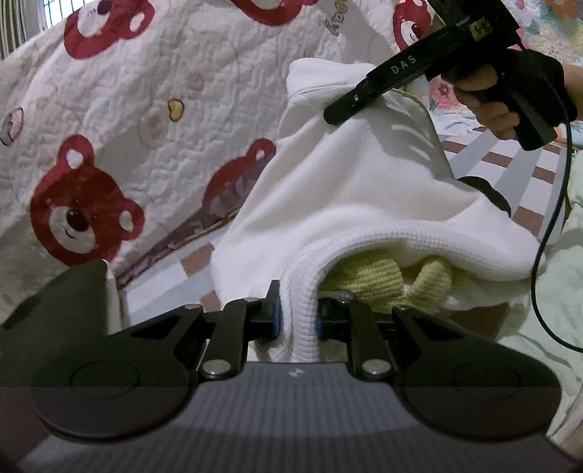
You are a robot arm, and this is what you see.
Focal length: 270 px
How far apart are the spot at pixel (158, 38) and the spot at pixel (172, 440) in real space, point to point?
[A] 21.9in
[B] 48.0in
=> A
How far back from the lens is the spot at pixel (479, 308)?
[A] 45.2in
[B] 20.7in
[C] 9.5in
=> C
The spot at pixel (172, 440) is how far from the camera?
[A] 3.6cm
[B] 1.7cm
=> A
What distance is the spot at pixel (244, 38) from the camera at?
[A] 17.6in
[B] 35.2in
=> A
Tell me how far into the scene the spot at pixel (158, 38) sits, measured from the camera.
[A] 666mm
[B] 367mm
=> B
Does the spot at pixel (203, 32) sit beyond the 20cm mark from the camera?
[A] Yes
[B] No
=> A
